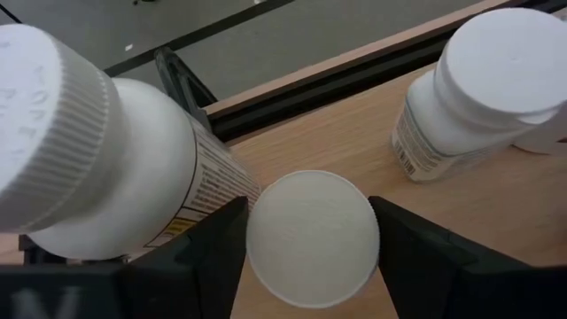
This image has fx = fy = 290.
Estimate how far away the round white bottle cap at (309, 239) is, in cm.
9.4
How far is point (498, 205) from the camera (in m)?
0.15
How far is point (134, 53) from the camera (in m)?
1.46
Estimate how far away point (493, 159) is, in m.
0.16
